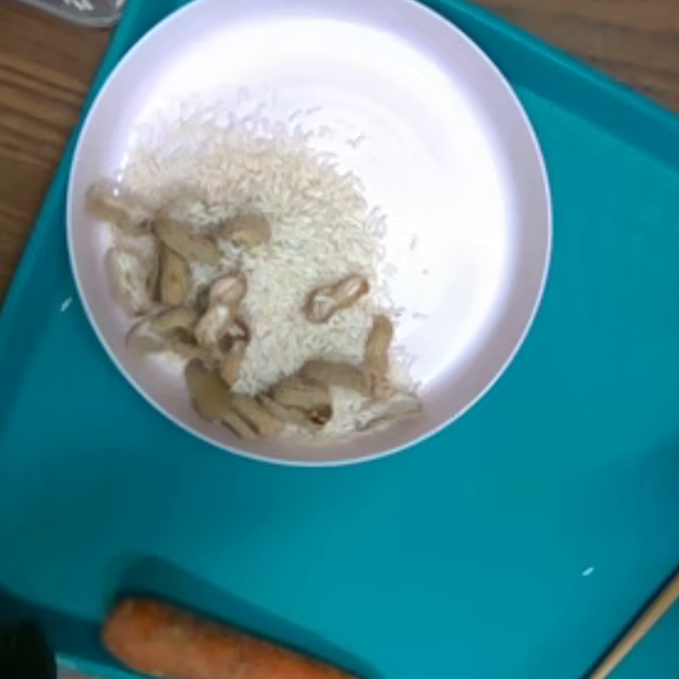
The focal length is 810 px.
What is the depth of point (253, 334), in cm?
30.7
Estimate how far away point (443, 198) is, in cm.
33.2
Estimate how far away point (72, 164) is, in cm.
28.8
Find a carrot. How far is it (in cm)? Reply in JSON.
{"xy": [166, 640], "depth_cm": 30.5}
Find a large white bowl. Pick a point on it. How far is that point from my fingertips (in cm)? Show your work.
Where the fingertips would meet: pixel (389, 654), depth ≈ 9.5 cm
Large white bowl: pixel (314, 43), depth ≈ 31.0 cm
Ahead = object depth − fingertip depth = 31.0 − 9.5 = 21.5 cm
Right of the fingertips ≈ -3.1 cm
Down from the fingertips ≈ -16.1 cm
Total distance = √(ahead² + right² + down²) = √(21.5² + (-3.1)² + (-16.1)²) = 27.0 cm
